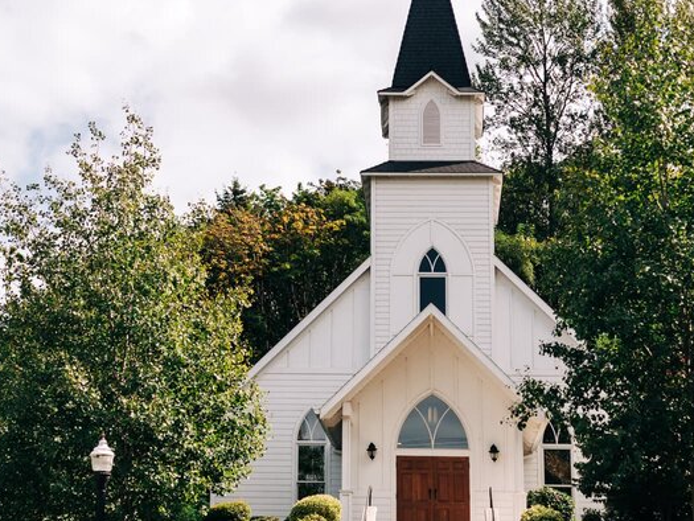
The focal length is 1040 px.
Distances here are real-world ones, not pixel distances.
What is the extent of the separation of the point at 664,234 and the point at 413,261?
12491 mm

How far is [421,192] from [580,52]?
18.6 meters

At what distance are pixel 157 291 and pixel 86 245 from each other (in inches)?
67.5

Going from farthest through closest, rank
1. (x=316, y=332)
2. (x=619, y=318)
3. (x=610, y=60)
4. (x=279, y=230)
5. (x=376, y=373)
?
(x=279, y=230), (x=316, y=332), (x=376, y=373), (x=610, y=60), (x=619, y=318)

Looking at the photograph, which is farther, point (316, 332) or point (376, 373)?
point (316, 332)

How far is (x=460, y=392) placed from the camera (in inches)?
979

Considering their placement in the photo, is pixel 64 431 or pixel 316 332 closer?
pixel 64 431

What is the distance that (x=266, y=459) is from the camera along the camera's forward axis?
92.0ft

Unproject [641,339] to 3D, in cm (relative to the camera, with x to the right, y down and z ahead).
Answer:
(498, 133, 1743)

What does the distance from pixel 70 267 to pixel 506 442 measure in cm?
1093

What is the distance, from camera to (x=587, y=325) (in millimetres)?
17862

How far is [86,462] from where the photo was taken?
19.2m

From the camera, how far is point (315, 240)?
45388 millimetres

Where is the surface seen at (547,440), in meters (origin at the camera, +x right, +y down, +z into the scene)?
(5.29, 4.75, 27.10)

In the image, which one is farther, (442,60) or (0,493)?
(442,60)

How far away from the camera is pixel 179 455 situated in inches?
768

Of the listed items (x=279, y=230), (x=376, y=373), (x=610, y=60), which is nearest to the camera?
(x=610, y=60)

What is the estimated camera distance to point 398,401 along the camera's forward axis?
24968mm

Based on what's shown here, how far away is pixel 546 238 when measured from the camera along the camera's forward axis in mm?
44199

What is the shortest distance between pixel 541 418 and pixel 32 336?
38.3 feet

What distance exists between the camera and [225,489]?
68.3 feet

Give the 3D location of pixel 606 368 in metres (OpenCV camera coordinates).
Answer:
(4.49, 1.87, 17.87)

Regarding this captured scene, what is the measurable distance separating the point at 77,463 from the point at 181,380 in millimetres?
2505
